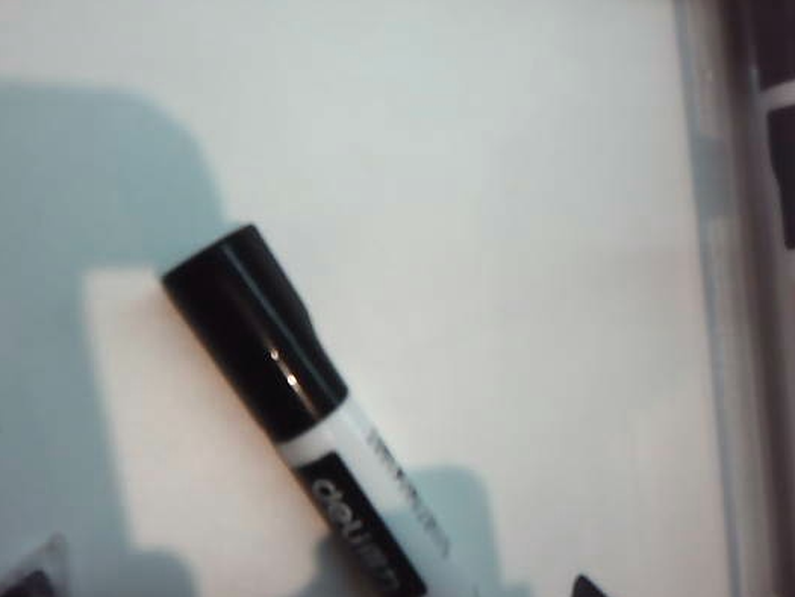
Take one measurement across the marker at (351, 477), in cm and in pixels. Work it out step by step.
True size ≈ 1.4 cm
Endpoints: (313, 502), (390, 453)
Size in pixels = √((390 - 313)² + (502 - 453)²) = 91 px
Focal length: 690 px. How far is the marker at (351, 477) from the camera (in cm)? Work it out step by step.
Depth = focal length × true size / size in pixels = 690 × 1.4 / 91 = 10.6 cm
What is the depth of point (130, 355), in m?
0.109
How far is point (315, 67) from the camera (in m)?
0.119
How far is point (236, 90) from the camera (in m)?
0.115
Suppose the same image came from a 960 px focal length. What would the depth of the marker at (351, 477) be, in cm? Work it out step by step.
Depth = focal length × true size / size in pixels = 960 × 1.4 / 91 = 14.8 cm
